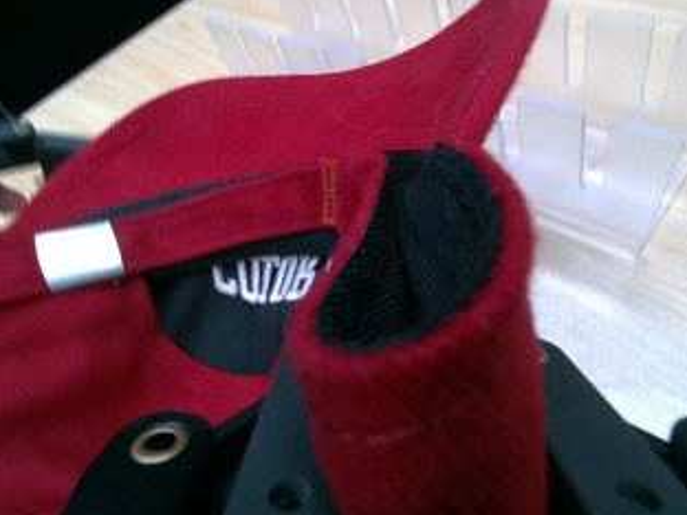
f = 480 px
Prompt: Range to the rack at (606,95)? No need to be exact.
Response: 25 centimetres.

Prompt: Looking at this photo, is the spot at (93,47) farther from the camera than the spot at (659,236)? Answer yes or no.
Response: Yes.

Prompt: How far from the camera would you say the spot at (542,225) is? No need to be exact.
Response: 24 centimetres.

